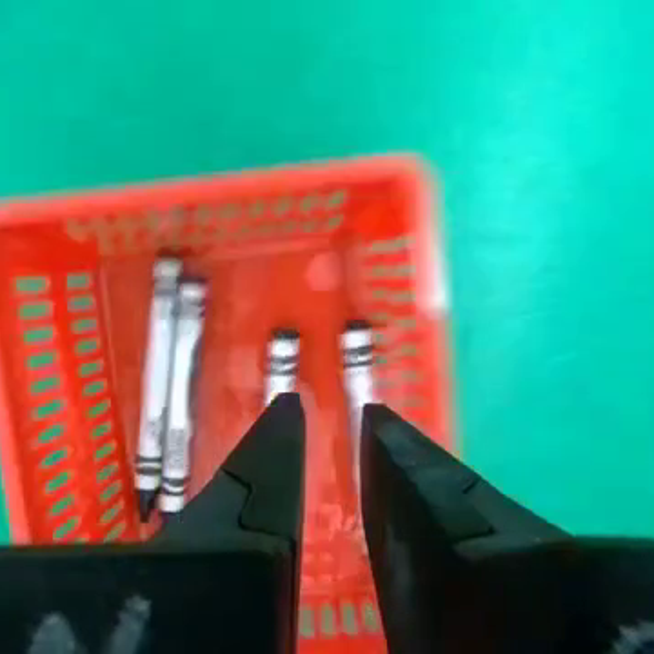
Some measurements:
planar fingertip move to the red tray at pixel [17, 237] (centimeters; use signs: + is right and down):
(-7.8, -2.4)
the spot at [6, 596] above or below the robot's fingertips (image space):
below
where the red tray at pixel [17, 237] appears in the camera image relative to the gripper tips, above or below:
above
